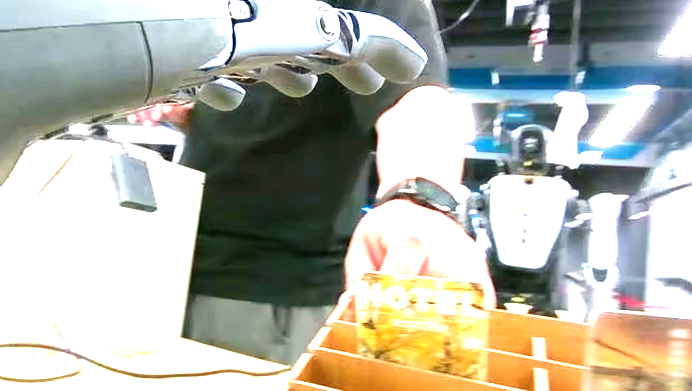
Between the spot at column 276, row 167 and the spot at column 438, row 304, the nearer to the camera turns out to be the spot at column 438, row 304.
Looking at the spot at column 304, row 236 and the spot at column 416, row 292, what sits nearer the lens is the spot at column 416, row 292.
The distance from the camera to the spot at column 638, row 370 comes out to 17.0 cm.
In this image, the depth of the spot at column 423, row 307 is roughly 19.4 cm.
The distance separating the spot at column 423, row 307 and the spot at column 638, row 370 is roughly 7.3 cm.
